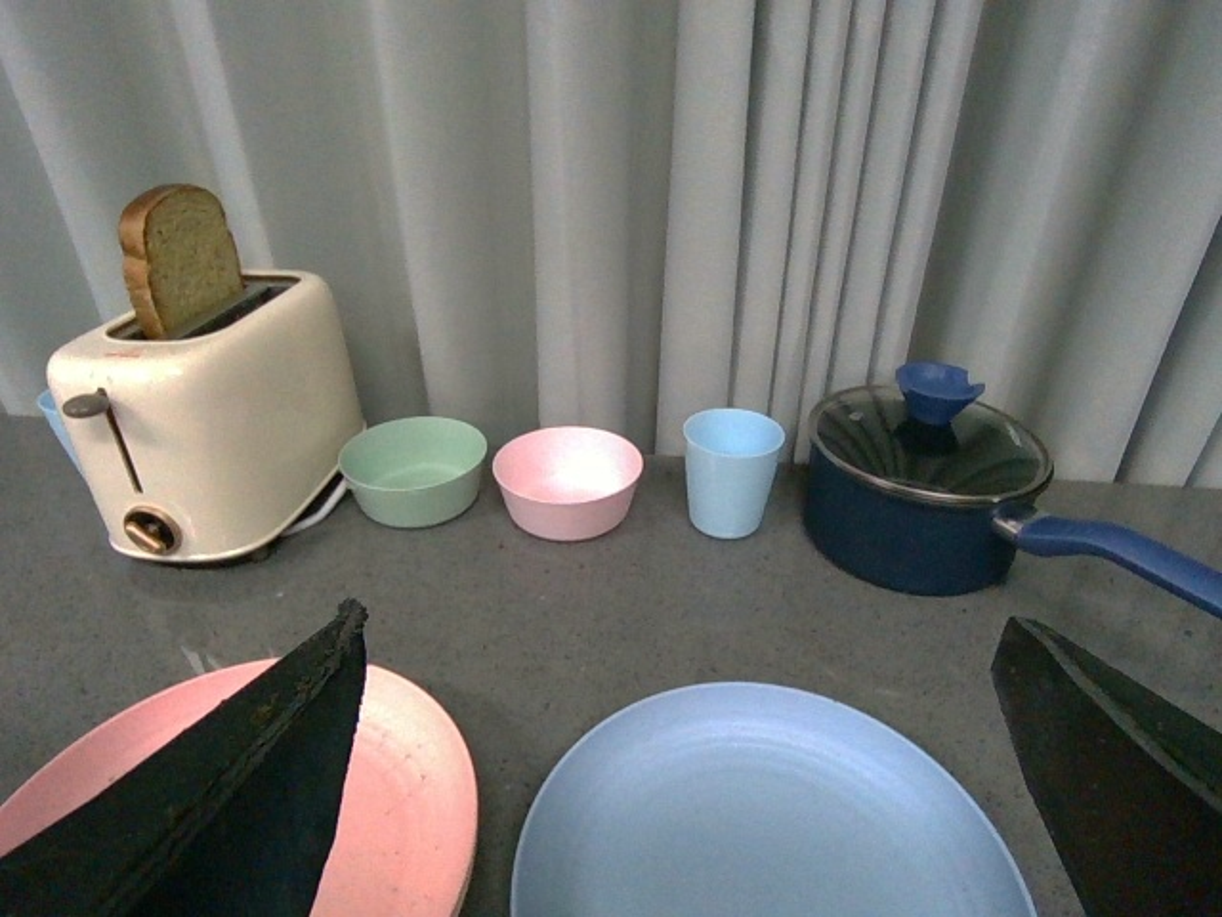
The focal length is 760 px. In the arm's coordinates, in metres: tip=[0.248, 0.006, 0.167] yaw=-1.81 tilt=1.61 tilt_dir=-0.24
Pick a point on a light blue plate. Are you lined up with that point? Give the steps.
Light blue plate: at (766, 812)
Where the gripper would land if lowered vertically: below the image
Offset right in the image ≈ 0.062 m
Offset up in the image ≈ 0.178 m
Image right, in the arm's axes = (cos(yaw), sin(yaw)) = (cos(-1.81), sin(-1.81)) = (-0.237, -0.972)
Image up, in the arm's axes = (-sin(yaw), cos(yaw)) = (0.972, -0.237)
Move = offset right · image right + offset up · image up = 0.062 · (-0.237, -0.972) + 0.178 · (0.972, -0.237) = (0.158, -0.102) m
Target = tip + move = (0.248, 0.006) + (0.158, -0.102) = (0.406, -0.096) m
Length of the move = √(0.158² + (-0.102)²) = 0.188 m
Lined up (within 0.02 m)? 0.188 ≥ 0.02, so no
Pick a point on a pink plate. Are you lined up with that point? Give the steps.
Pink plate: at (411, 805)
Where the gripper would land if lowered vertically: below the image
Offset right in the image ≈ -0.114 m
Offset up in the image ≈ 0.173 m
Image right, in the arm's axes = (cos(yaw), sin(yaw)) = (cos(-1.81), sin(-1.81)) = (-0.237, -0.972)
Image up, in the arm's axes = (-sin(yaw), cos(yaw)) = (0.972, -0.237)
Move = offset right · image right + offset up · image up = -0.114 · (-0.237, -0.972) + 0.173 · (0.972, -0.237) = (0.195, 0.070) m
Target = tip + move = (0.248, 0.006) + (0.195, 0.070) = (0.443, 0.076) m
Length of the move = √(0.195² + 0.070²) = 0.207 m
Lined up (within 0.02 m)? 0.207 ≥ 0.02, so no
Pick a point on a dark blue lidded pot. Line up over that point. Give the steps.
Dark blue lidded pot: at (925, 490)
Where the gripper would land if lowered vertically: below the image
Offset right in the image ≈ 0.188 m
Offset up in the image ≈ 0.349 m
Image right, in the arm's axes = (cos(yaw), sin(yaw)) = (cos(-1.81), sin(-1.81)) = (-0.237, -0.972)
Image up, in the arm's axes = (-sin(yaw), cos(yaw)) = (0.972, -0.237)
Move = offset right · image right + offset up · image up = 0.188 · (-0.237, -0.972) + 0.349 · (0.972, -0.237) = (0.295, -0.265) m
Target = tip + move = (0.248, 0.006) + (0.295, -0.265) = (0.543, -0.259) m
Length of the move = √(0.295² + (-0.265)²) = 0.397 m
Lined up before the move (within 0.02 m)? 0.397 ≥ 0.02, so no
